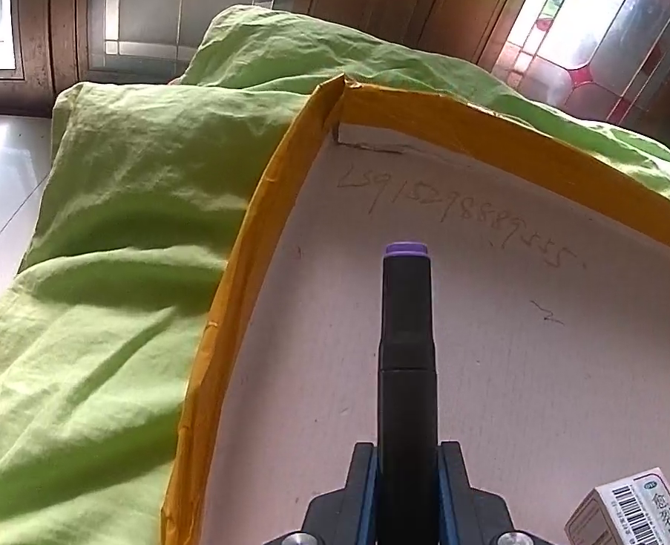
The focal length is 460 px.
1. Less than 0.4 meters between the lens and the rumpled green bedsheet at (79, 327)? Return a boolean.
True
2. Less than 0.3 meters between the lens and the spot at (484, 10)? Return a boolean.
False
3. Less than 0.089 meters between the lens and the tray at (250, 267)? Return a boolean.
False
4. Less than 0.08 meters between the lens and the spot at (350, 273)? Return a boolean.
False
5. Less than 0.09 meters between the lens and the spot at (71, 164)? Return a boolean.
False
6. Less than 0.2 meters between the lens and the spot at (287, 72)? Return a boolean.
False
